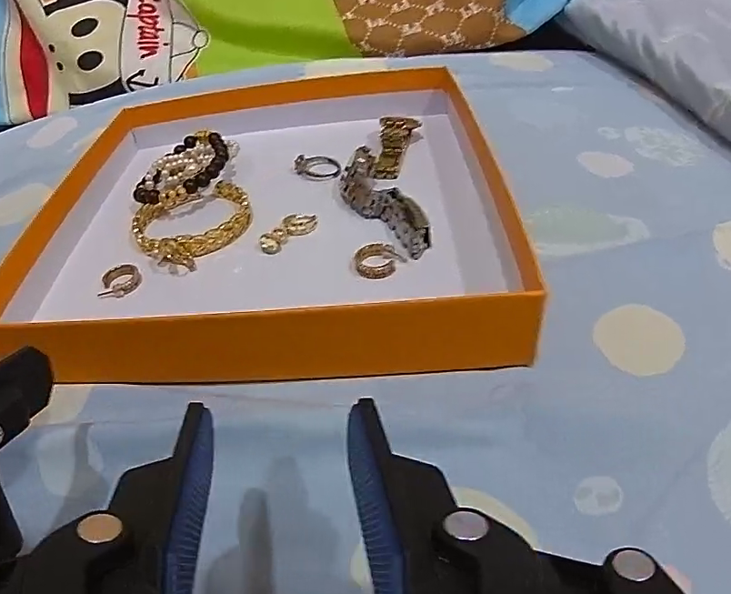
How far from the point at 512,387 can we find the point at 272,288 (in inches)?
4.04

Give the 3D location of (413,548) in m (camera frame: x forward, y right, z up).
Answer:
(0.077, 0.008, -0.037)

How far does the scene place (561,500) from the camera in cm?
14.5

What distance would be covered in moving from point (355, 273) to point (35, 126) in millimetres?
362

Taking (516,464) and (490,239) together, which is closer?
(516,464)

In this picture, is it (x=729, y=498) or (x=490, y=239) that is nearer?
(x=729, y=498)

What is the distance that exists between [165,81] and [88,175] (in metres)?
0.219

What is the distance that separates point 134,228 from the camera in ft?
0.834

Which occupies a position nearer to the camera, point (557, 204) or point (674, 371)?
point (674, 371)

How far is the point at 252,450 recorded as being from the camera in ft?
0.545

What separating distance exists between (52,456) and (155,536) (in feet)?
0.397

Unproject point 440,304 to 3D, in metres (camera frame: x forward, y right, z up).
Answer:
(0.165, 0.022, -0.002)

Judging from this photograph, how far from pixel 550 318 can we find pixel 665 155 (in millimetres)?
158

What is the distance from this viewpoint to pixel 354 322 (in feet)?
0.553

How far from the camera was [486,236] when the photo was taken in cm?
23.6

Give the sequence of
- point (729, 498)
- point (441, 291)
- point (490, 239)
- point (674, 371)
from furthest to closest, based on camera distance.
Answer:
point (490, 239)
point (441, 291)
point (674, 371)
point (729, 498)

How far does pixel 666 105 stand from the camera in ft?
1.080

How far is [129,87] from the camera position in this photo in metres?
0.452

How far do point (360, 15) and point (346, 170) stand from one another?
0.257 metres

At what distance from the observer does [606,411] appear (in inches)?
6.48

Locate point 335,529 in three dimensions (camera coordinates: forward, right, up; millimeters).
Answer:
(145, -7, -64)

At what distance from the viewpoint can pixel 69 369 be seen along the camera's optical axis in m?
0.185

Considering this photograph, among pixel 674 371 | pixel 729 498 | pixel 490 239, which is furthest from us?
pixel 490 239
